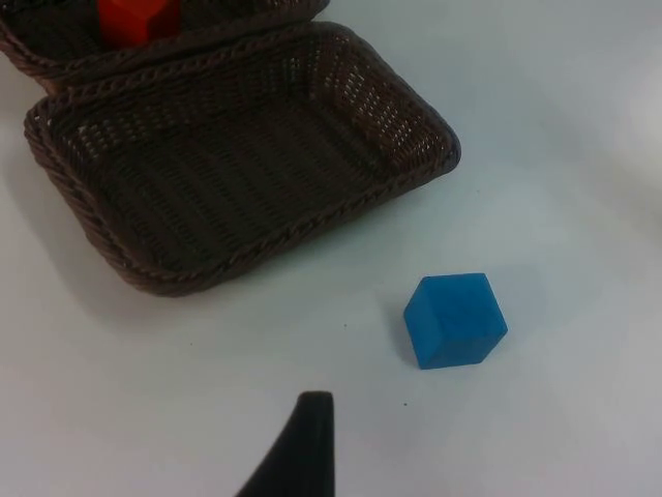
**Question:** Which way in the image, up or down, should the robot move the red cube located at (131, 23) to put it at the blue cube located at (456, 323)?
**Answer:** down

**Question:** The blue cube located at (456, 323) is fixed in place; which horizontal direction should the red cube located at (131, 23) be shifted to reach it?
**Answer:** right

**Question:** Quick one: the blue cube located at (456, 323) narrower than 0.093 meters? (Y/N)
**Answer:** Y

